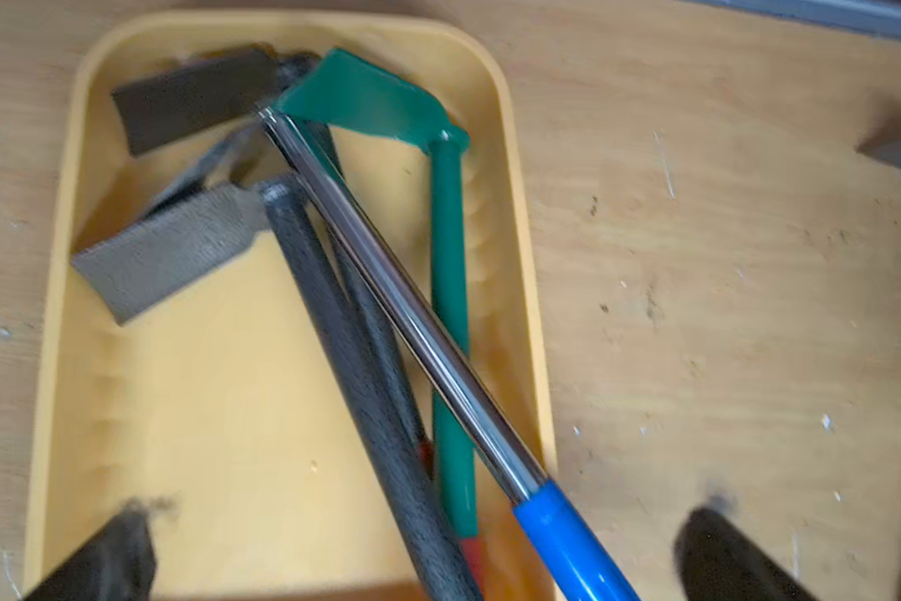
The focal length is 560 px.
which closer to fingertip, the blue grip at 582,547 or the box at 55,407 Answer: The answer is the blue grip.
